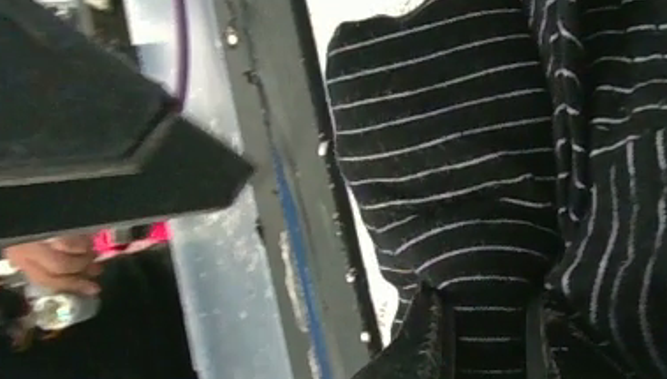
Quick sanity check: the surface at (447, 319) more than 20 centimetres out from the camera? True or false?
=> false
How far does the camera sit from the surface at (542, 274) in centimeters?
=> about 12.0 centimetres
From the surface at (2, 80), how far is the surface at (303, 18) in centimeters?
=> about 18.6 centimetres
